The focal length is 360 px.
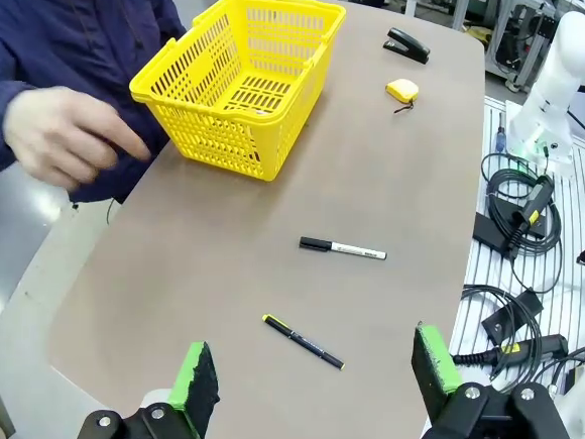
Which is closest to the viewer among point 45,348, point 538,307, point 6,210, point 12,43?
point 12,43

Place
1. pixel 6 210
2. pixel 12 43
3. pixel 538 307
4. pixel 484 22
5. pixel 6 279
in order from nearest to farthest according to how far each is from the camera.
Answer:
pixel 12 43 < pixel 538 307 < pixel 6 279 < pixel 6 210 < pixel 484 22

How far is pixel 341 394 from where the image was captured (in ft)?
1.479

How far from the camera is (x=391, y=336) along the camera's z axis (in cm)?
49.0

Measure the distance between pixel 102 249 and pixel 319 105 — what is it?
0.505m

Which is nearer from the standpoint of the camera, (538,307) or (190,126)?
(190,126)

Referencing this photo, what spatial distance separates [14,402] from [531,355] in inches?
76.24

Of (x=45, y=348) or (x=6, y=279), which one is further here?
(x=6, y=279)

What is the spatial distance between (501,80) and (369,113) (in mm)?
2208

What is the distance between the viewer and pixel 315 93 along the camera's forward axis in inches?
25.60

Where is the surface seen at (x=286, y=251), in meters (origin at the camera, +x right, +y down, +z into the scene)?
(-0.009, 0.050, 0.564)

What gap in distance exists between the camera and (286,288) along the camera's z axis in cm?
53.2

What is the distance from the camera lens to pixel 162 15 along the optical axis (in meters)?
0.641

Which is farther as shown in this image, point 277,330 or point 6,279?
point 6,279

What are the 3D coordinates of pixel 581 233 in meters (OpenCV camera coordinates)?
(0.745, 0.023, 0.731)

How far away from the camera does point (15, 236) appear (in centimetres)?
166.4

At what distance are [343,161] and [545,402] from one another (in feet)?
1.959

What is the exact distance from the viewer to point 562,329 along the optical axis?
61.2 cm

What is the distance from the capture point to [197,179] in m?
0.640

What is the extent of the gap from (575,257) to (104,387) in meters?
1.019

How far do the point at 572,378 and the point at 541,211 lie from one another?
1.266 ft

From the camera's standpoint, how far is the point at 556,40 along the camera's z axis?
62.3 centimetres

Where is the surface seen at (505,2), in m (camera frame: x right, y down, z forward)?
(1.235, -1.290, 1.604)
